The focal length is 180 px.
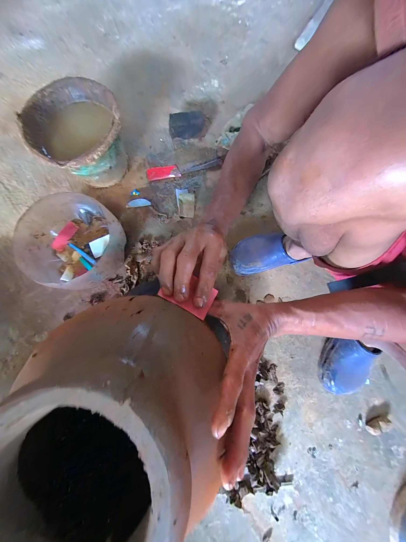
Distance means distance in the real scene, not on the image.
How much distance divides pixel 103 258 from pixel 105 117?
0.43m

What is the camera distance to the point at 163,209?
22.79 inches

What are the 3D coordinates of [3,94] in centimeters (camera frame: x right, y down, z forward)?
(-74.1, -65.5, 66.0)

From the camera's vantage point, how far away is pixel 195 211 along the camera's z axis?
22.46 inches

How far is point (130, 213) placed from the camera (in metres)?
0.58

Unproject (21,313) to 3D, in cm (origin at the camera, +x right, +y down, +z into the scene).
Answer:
(-53.1, 12.4, 52.1)

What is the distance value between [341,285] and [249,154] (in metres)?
0.32

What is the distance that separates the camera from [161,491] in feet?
0.34

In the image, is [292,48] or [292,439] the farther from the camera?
[292,48]

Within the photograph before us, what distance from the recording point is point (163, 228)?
569 mm

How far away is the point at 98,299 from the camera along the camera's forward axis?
527 millimetres

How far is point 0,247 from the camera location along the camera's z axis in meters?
0.58

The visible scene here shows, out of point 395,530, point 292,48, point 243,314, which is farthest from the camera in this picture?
point 292,48

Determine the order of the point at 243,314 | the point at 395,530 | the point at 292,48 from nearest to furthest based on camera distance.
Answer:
the point at 243,314
the point at 395,530
the point at 292,48

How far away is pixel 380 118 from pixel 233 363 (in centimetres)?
21.3

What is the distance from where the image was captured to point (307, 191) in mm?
138

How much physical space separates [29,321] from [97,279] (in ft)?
0.89

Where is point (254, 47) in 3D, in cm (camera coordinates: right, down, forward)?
(19.8, -85.5, 68.1)

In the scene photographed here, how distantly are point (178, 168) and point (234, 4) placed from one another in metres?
0.78

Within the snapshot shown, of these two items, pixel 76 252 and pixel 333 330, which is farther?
pixel 76 252

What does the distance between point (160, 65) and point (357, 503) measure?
1535 mm

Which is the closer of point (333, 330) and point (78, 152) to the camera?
point (333, 330)

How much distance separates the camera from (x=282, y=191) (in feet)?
0.52
